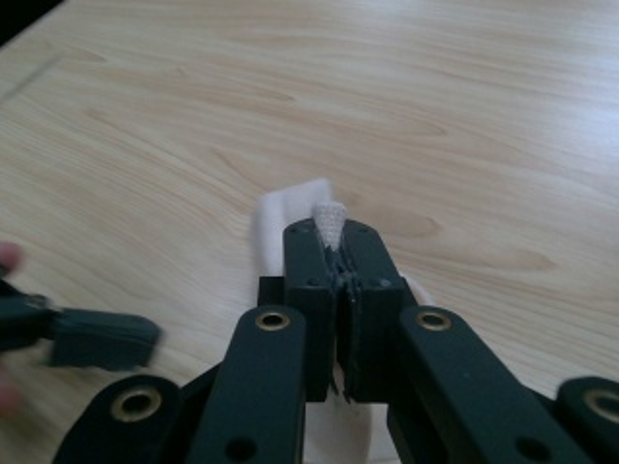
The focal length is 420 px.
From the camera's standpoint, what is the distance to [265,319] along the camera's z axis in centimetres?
7.3

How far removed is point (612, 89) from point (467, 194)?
0.362 feet

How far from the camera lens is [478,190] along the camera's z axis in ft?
0.696

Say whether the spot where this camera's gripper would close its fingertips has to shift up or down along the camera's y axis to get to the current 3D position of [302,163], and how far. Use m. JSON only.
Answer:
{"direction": "up", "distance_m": 0.046}

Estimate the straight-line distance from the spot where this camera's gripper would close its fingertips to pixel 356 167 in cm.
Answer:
12.8

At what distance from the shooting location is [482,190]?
212 millimetres

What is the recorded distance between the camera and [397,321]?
0.075 metres

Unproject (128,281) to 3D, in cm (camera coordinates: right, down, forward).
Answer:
(-9.3, 2.5, 21.2)

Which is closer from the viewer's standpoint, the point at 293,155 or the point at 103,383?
the point at 103,383

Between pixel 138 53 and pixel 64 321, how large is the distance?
0.850ft

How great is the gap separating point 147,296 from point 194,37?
0.754 feet

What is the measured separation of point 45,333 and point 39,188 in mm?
148

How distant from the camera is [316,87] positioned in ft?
0.904

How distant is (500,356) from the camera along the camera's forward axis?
0.548 ft

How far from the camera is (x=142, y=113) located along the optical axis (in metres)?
0.289

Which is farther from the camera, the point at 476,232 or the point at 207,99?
the point at 207,99

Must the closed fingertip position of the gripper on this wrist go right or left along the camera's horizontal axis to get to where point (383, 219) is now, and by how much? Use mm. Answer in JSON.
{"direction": "right", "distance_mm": 32}

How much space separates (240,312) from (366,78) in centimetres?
17.3

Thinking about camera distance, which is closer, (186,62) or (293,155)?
(293,155)

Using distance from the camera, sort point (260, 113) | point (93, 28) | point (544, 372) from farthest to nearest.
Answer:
point (93, 28) > point (260, 113) > point (544, 372)

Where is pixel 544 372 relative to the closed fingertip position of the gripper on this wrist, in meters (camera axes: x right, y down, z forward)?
(0.084, 0.047, 0.049)

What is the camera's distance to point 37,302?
0.505 feet

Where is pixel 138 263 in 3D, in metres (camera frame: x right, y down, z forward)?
(-0.090, 0.017, 0.216)

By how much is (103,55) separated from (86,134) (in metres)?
0.098

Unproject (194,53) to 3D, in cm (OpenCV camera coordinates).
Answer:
(-8.9, -13.9, 32.1)

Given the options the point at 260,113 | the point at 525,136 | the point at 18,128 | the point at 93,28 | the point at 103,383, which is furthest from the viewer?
the point at 93,28

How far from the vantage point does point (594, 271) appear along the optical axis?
18.1 centimetres
